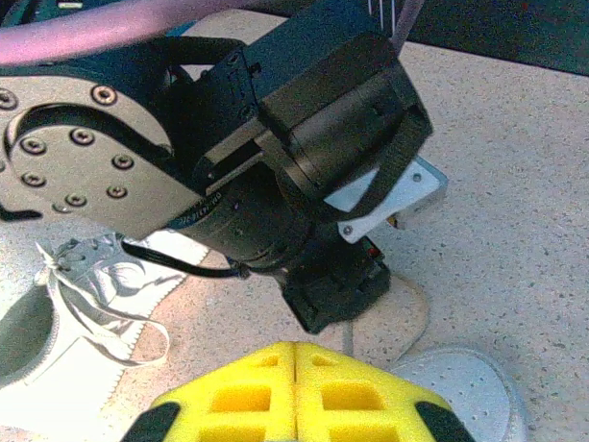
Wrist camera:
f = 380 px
Quick one: depth of point (521, 414)? Reply in plain English.
I'd estimate 22.2 cm.

Let me know the depth of point (65, 278). Reply in plain English.
About 28.0 cm.

what is distance of point (310, 110) to the camera
Reply in plain English.
The camera is 13.7 cm from point (310, 110).

Let me know the depth of point (148, 69). Reply in plain English.
Estimated at 12.2 cm.

What depth would a depth sensor at the camera report for point (328, 226)? Reply in plain English.
Maybe 22.1 cm.

Judging from the image, how far is point (521, 414) from point (26, 372)? Reply in plain English.
Somewhere around 32.8 cm.

How much further away from here is point (26, 372) than point (397, 146)? Reply in plain English.
by 11.2 cm

